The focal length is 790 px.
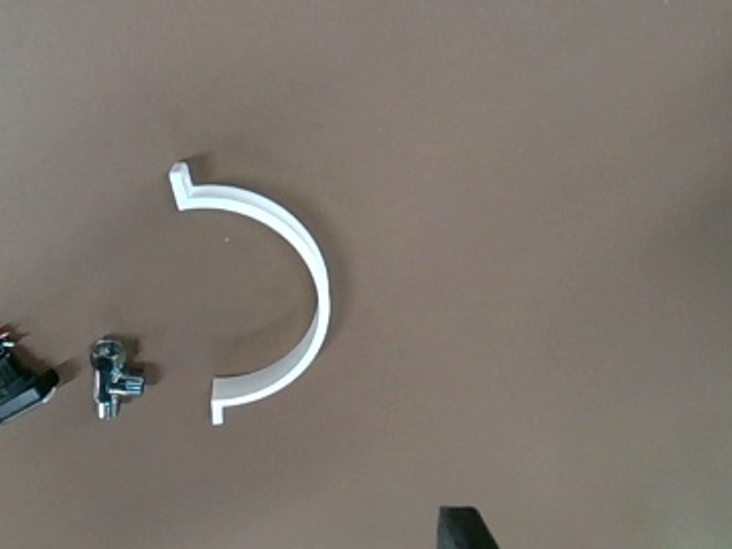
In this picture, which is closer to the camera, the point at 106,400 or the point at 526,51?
the point at 526,51

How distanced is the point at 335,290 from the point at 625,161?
0.669 feet

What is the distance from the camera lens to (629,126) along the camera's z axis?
508 mm

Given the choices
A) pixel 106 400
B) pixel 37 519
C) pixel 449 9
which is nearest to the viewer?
pixel 449 9

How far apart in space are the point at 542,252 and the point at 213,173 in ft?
0.735

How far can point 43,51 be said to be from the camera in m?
0.460

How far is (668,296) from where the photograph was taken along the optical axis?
1.848 feet

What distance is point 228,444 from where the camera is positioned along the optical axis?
0.598 metres

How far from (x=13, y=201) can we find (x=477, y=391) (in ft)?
1.160

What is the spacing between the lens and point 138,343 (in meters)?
0.555

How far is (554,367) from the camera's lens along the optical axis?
1.914ft

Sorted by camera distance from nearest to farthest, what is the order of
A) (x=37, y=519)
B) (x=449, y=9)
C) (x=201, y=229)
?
(x=449, y=9)
(x=201, y=229)
(x=37, y=519)

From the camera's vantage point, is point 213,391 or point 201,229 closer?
point 201,229

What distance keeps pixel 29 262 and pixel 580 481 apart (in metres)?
0.440

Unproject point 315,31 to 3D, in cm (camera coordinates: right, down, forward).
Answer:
(-3.1, -14.7, 46.7)

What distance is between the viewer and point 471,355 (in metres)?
0.575

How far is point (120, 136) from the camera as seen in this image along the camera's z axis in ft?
1.597

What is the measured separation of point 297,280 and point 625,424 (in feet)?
0.874

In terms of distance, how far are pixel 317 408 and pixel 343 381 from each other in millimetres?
30

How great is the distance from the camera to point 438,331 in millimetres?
565

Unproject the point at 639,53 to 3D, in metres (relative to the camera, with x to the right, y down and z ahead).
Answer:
(0.162, -0.133, 0.488)

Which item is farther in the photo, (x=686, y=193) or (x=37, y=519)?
(x=37, y=519)

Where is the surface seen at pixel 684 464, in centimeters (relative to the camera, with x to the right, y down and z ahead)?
(23.4, 14.1, 62.8)
